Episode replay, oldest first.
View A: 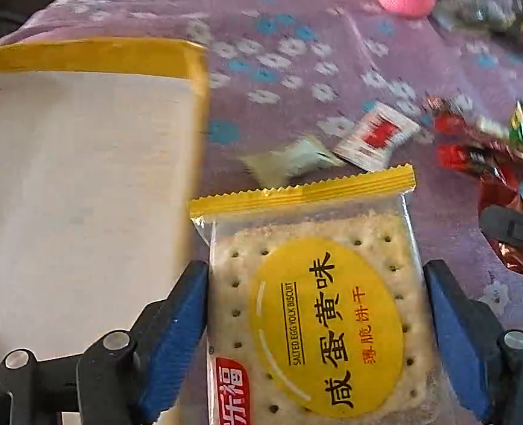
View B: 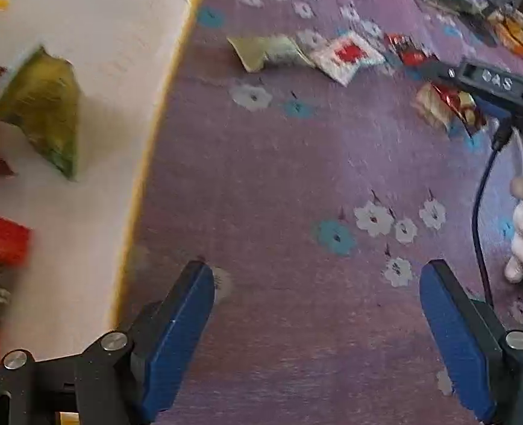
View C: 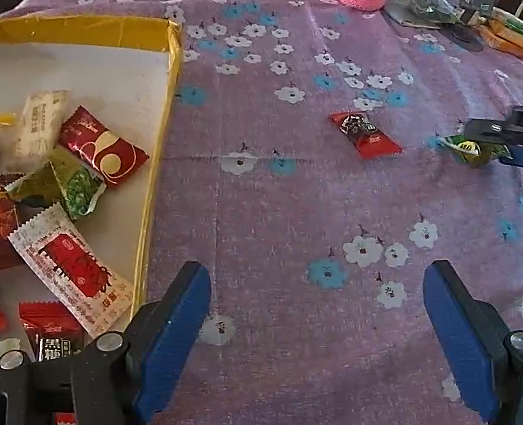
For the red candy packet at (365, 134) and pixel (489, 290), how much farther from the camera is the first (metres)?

Around 0.074 m

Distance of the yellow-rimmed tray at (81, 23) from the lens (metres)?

Around 0.280 m

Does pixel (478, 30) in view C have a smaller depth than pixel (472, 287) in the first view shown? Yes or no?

No

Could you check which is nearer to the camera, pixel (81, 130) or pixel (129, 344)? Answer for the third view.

Pixel (129, 344)

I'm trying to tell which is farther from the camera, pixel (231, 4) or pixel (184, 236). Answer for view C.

Pixel (231, 4)

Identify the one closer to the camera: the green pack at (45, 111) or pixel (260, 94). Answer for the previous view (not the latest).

The green pack at (45, 111)

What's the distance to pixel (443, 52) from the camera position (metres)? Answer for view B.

Around 0.342 m

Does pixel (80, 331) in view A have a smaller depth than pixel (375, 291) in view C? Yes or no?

Yes

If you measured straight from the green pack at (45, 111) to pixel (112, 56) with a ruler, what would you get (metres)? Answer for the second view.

Around 0.072 m

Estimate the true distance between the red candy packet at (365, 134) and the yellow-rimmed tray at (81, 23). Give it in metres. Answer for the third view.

Around 0.275 m

